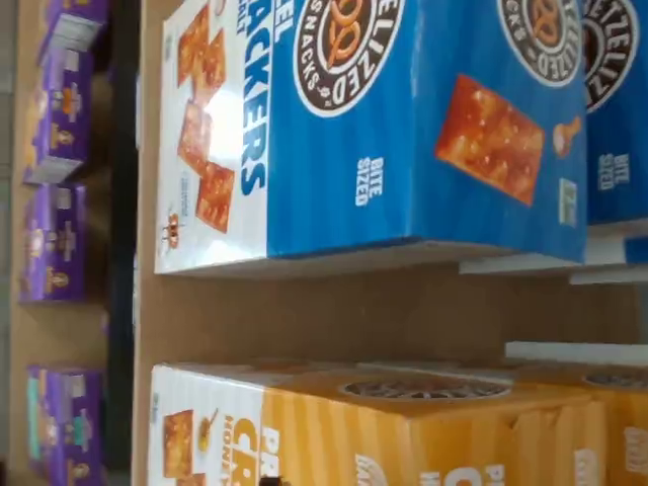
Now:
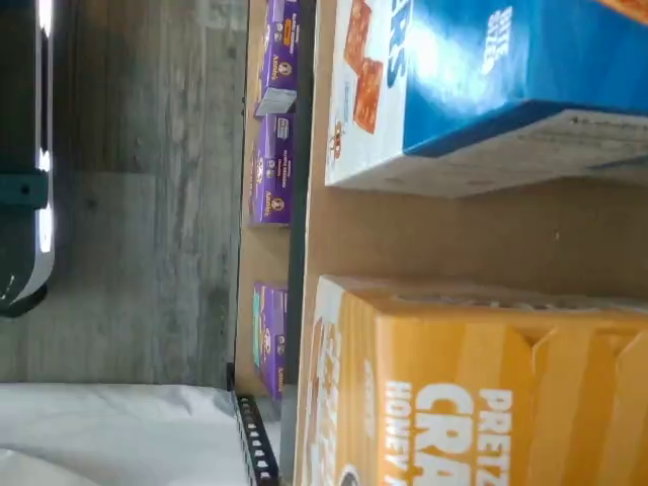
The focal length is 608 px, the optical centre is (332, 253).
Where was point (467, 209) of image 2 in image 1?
[289, 288]
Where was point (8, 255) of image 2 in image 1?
out of view
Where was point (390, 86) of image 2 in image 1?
[246, 194]
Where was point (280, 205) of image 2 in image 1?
[64, 280]
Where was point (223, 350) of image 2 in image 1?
out of view
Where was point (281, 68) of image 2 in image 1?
[61, 136]
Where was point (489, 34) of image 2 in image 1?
[360, 175]
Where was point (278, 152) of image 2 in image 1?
[59, 223]
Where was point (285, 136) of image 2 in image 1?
[66, 206]
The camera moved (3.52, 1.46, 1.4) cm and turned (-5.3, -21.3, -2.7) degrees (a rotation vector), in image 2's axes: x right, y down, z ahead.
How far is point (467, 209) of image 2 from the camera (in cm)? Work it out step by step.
Same point in image 1: (289, 288)
Lens distortion: small
Corrected for the turn = (289, 288) rotated by (5.3, 21.3, 2.7) degrees = (521, 235)
Shift in x = 521 - 467 = 54 px
Pixels from centre = 521 - 332 = 189 px
Depth = (focal length * move right - pixels from centre * move ahead) / shift = (608 * 3.52 - 189 * 1.4) / 54 = (2140.16 - 264.6) / 54 = 1875.56 / 54 = 34.7 cm
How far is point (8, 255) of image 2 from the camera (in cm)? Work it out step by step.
Same point in image 1: out of view, so can't triangulate
Depth by eye ≈ 65.5 cm
